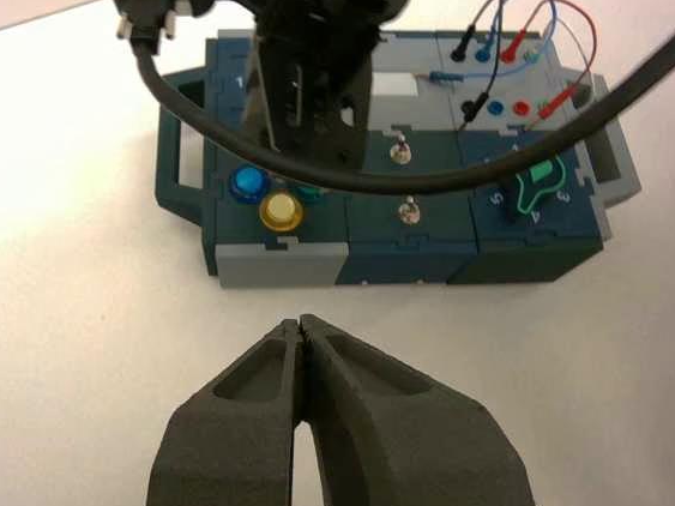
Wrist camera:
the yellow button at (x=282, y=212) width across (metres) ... 0.03
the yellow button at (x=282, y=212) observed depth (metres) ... 0.39
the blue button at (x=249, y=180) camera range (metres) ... 0.40
